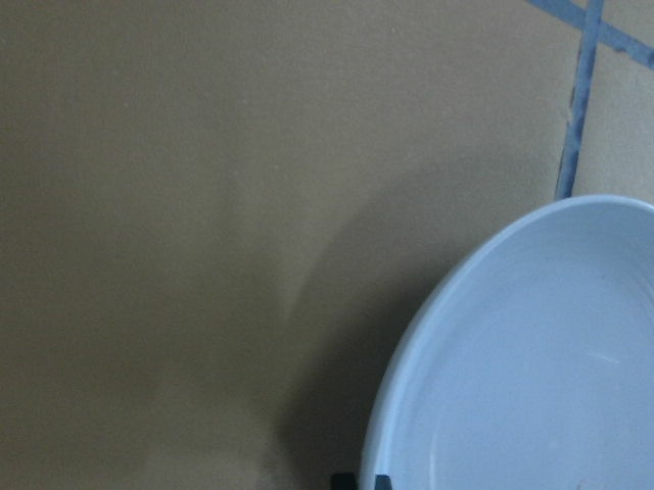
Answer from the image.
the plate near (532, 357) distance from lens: 20 cm
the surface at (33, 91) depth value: 13 cm
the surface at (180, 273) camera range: 15 cm
